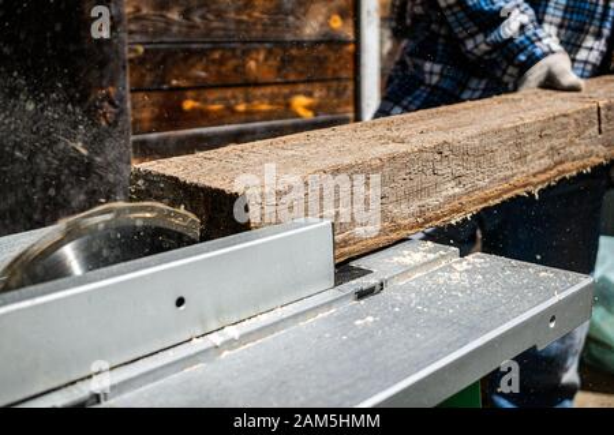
Could you estimate how far the white work glove is from the camera? A rough figure will do.
Answer: 220 cm.
